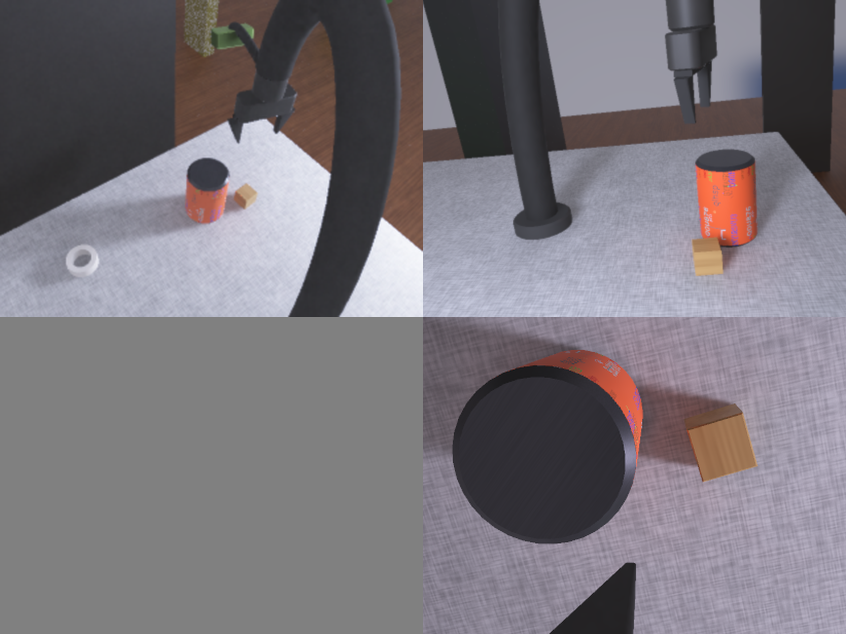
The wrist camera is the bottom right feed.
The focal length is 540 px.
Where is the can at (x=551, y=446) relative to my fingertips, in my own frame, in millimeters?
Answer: That's 68 millimeters left, 19 millimeters up and 75 millimeters forward.
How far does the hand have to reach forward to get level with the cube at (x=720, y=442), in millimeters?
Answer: Looks like 153 millimeters.
